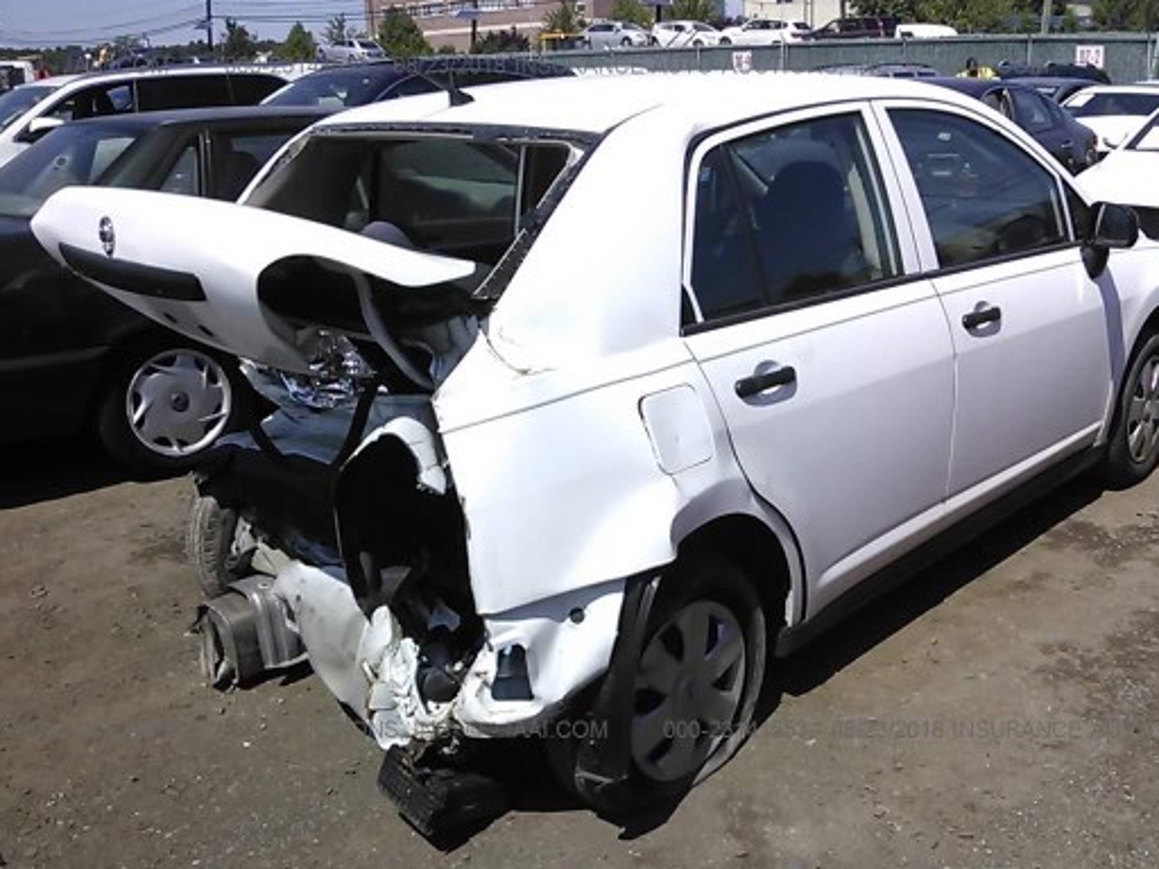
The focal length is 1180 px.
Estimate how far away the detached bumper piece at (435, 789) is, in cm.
291.6
